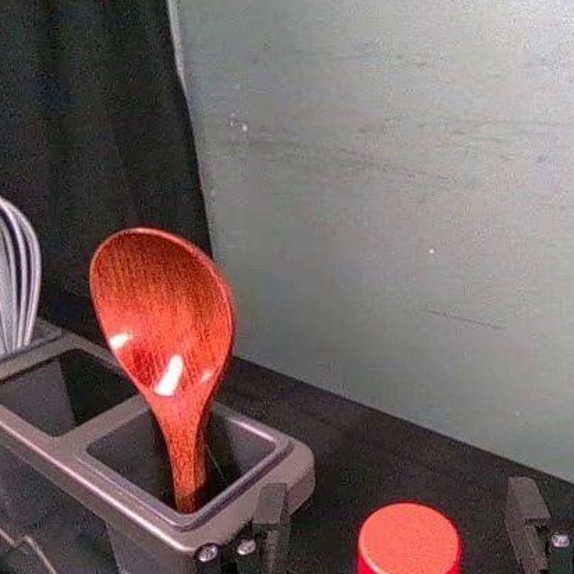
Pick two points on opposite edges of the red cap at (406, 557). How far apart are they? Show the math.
Physical span ≈ 2.9 cm
Edges: (357, 557), (461, 557)
Span in pixels = 461 − 357 = 104 px
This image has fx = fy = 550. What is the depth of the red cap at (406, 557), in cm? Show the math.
Distance from the camera = focal length × physical span / span in pixels = 550 × 2.9 / 104 = 15.3 cm
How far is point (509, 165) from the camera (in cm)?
64.7
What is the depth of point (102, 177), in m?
0.849
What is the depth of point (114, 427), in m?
0.213
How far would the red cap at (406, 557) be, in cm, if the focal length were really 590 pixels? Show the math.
Distance from the camera = focal length × physical span / span in pixels = 590 × 2.9 / 104 = 16.5 cm
